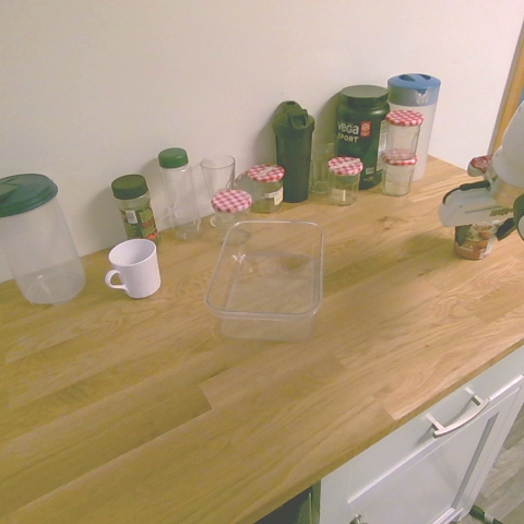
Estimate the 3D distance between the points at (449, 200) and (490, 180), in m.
0.066
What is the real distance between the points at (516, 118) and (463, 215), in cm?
18.8
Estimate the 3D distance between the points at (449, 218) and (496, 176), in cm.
10.3
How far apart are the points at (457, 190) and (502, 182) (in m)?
0.062
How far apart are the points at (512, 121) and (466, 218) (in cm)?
18.9
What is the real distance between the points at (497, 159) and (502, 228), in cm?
23.0
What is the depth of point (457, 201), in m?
0.675
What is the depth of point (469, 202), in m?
0.674
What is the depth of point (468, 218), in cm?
71.7
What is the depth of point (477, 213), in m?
0.704
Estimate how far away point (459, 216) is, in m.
0.708
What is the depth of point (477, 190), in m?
0.671
